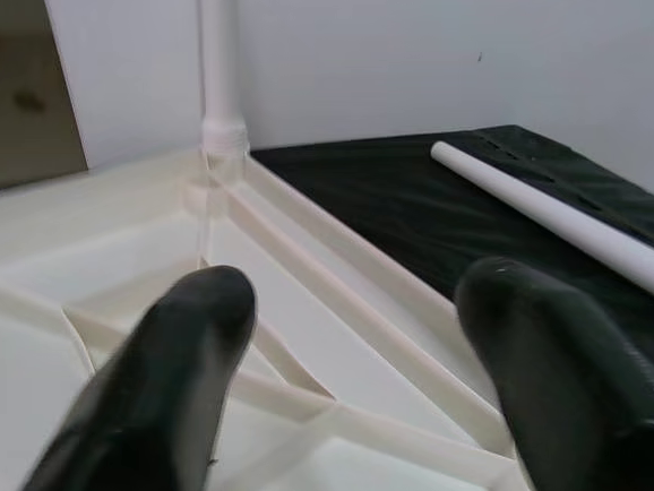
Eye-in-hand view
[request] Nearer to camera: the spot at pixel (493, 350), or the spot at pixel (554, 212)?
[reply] The spot at pixel (493, 350)
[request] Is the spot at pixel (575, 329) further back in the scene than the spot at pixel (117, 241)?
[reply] No
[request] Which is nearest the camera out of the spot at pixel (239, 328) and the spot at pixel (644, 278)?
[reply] The spot at pixel (239, 328)
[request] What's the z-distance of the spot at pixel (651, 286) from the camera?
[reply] About 0.374 meters
